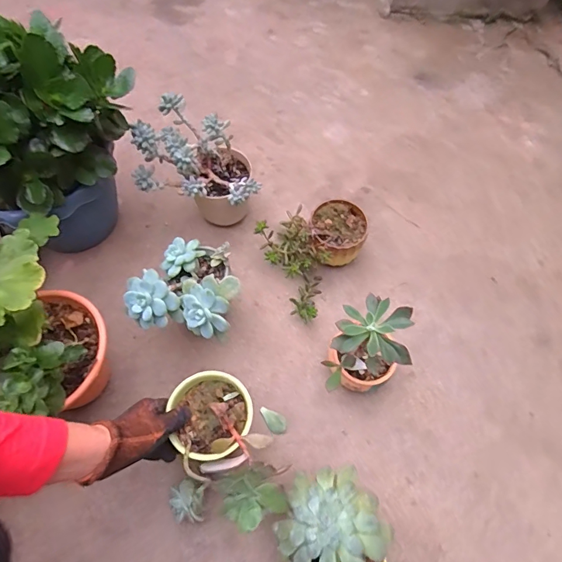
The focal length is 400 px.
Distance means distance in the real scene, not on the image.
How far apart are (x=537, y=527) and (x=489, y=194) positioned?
0.576m

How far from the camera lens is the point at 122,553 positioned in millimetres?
533

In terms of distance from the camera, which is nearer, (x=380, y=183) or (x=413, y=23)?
(x=380, y=183)

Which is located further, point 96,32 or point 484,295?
point 96,32

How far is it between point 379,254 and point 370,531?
45.1cm

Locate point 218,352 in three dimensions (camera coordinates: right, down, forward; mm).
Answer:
(-102, 117, 661)

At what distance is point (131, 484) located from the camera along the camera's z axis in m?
0.577

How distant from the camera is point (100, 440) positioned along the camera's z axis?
1.327 ft

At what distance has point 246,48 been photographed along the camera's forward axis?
100.6 cm

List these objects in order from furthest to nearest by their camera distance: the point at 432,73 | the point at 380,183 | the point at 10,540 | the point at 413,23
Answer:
the point at 413,23
the point at 432,73
the point at 380,183
the point at 10,540

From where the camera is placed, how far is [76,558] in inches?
20.80

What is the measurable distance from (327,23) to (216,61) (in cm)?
32.3

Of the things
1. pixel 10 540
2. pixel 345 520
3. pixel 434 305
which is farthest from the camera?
pixel 434 305

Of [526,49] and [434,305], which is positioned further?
[526,49]

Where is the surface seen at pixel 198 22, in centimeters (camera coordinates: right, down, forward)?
(-21.1, -65.9, 103.0)

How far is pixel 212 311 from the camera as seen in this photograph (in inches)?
19.99

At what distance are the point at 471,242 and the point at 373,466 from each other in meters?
0.445

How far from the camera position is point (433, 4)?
106.1 centimetres

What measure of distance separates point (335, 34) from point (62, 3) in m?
0.700

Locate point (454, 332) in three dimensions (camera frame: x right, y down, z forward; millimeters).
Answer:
(292, 86, 678)

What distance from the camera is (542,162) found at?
33.77 inches

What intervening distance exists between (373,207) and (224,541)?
61.1 cm

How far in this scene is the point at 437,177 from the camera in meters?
0.832
